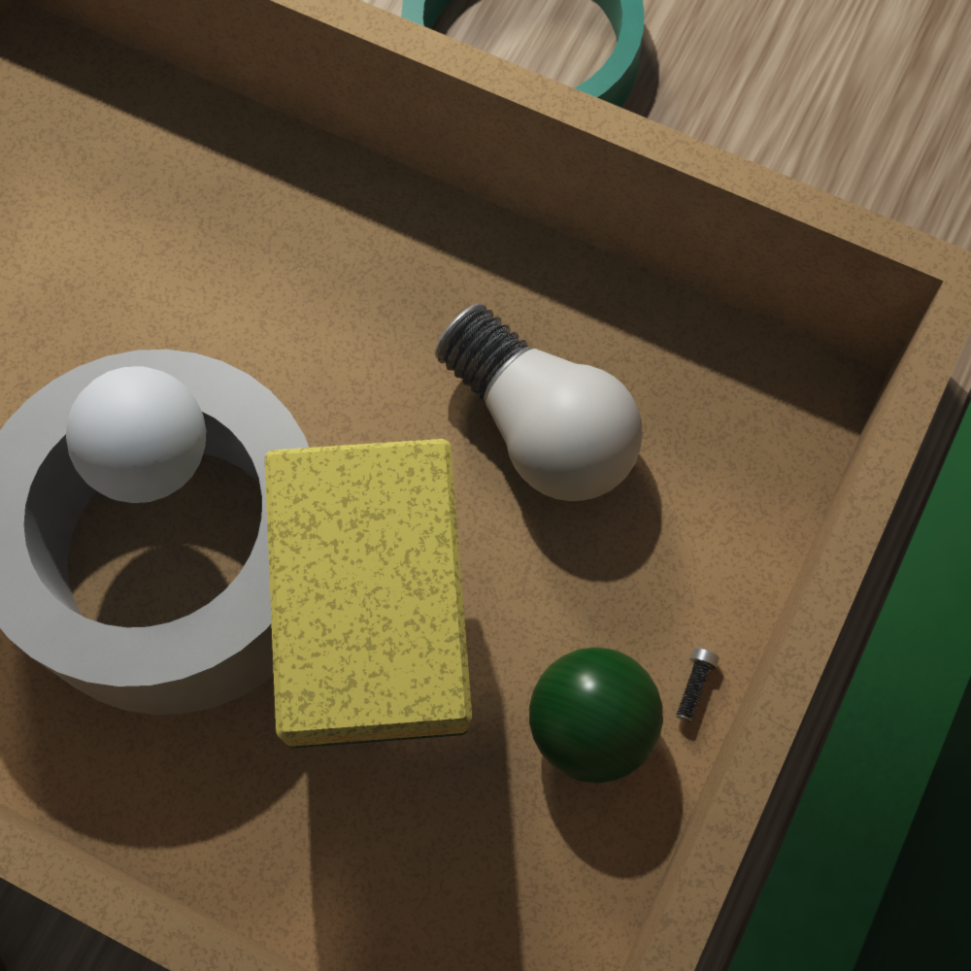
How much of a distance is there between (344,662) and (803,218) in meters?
0.203

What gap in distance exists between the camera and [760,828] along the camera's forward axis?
0.477m

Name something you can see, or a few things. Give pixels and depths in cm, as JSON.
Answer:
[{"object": "sponge", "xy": [366, 594], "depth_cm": 42.3}, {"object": "ball", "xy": [136, 434], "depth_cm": 43.7}]

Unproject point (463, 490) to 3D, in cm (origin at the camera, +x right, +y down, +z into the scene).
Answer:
(-0.8, 0.2, 51.4)

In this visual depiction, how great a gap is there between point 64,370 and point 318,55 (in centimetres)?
14.6

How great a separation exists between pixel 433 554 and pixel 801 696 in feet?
0.372

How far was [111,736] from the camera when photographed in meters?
0.488

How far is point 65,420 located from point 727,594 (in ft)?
0.751

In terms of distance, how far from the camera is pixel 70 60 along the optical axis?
576mm

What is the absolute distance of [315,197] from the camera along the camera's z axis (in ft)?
1.817

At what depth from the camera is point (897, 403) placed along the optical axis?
1.458 feet

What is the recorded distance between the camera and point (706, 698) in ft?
1.601

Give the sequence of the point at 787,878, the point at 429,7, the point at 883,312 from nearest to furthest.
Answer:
the point at 883,312 → the point at 429,7 → the point at 787,878

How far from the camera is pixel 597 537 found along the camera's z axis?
50.7 cm

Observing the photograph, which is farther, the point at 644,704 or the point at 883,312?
the point at 883,312

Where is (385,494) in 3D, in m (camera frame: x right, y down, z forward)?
(-0.030, 0.003, 0.431)

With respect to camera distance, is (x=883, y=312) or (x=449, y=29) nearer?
(x=883, y=312)

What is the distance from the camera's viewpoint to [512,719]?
19.17 inches
